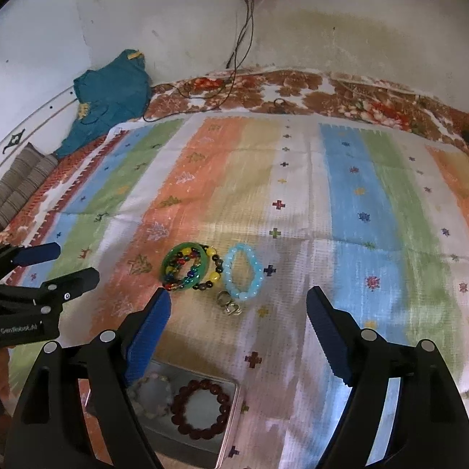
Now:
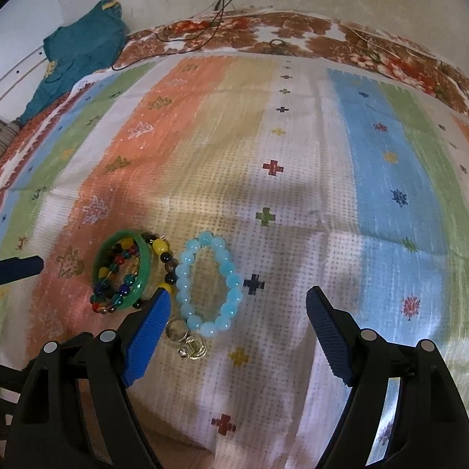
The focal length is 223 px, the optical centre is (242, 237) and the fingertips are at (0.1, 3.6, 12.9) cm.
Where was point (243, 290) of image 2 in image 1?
[263, 274]
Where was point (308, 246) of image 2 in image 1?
[300, 248]
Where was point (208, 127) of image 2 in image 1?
[235, 178]
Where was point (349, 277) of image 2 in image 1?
[326, 264]
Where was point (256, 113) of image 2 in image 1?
[267, 168]
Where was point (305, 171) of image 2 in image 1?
[299, 206]
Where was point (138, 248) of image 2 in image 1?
[198, 253]
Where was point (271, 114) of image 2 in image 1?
[277, 168]
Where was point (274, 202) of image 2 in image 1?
[279, 224]
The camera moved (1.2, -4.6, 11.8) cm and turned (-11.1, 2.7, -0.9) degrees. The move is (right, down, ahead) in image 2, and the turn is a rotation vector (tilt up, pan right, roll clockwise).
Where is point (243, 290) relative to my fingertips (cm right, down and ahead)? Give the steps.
Same point in image 1: (263, 274)
Lens distortion: small
Without the rotation = (263, 274) rotated by (11.1, -2.7, 0.9) degrees = (252, 231)
Parallax in y = 231 - 290 = -59 px
Pixels from centre = 231 - 237 = -6 px
Depth = (focal length · move down - pixels from centre · move ahead) / parallax = (223 · (-4.6) - (-6) · 11.8) / (-59) = (-1025.8 - (-70.8)) / (-59) = -955 / (-59) = 16.2 cm
Right of the camera = (x - centre x) · depth / focal length = (243 - 242) · 16.2 / 223 = 0.1 cm
Down from the camera = (y - centre y) · depth / focal length = (290 - 237) · 16.2 / 223 = 3.9 cm
Offset = (right, down, depth) - fingertips = (0.1, 3.9, 16.2) - (0.1, 3.6, 12.9) = (0.0, 0.3, 3.3) cm
If I closed now, would that point be between the fingertips? no
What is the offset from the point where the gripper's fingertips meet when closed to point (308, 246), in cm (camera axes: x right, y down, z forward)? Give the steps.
Same point in image 1: (300, 248)
Lens distortion: small
Without the rotation = (300, 248) rotated by (11.1, -2.7, 0.9) degrees = (290, 206)
Parallax in y = 206 - 246 = -40 px
Pixels from centre = 206 - 237 = -31 px
Depth = (focal length · move down - pixels from centre · move ahead) / parallax = (223 · (-4.6) - (-31) · 11.8) / (-40) = (-1025.8 - (-365.8)) / (-40) = -660 / (-40) = 16.5 cm
Right of the camera = (x - centre x) · depth / focal length = (308 - 242) · 16.5 / 223 = 4.9 cm
Down from the camera = (y - centre y) · depth / focal length = (246 - 237) · 16.5 / 223 = 0.7 cm
Offset = (right, down, depth) - fingertips = (4.9, 0.7, 16.5) - (0.1, 3.6, 12.9) = (4.8, -2.9, 3.6) cm
If I closed now, would that point be between the fingertips? no
